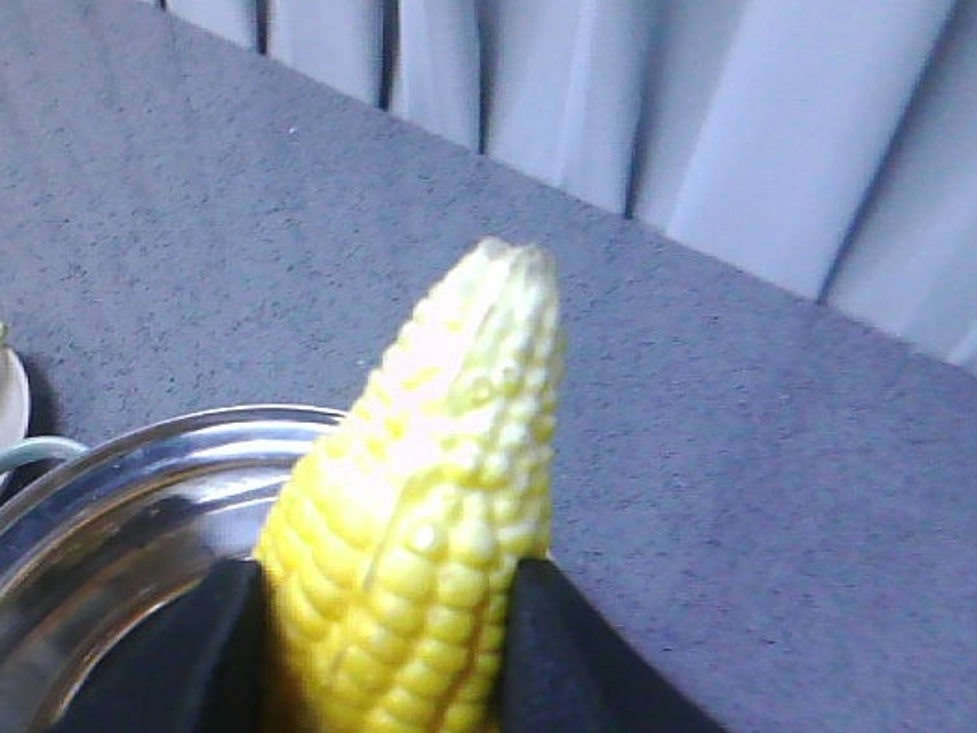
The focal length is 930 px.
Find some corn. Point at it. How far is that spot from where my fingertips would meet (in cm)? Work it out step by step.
Where the fingertips would meet: pixel (389, 631), depth ≈ 12.0 cm
Corn: pixel (398, 530), depth ≈ 11.0 cm
Forward = object depth - fingertip depth = 11.0 - 12.0 = -1.0 cm
Right of the fingertips ≈ 0.1 cm
Down from the fingertips ≈ -1.5 cm
Total distance = √(forward² + right² + down²) = √((-1.0)² + 0.1² + (-1.5)²) = 1.8 cm
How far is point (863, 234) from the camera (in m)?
0.517
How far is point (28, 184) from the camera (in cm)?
66.8
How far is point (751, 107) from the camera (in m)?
0.497
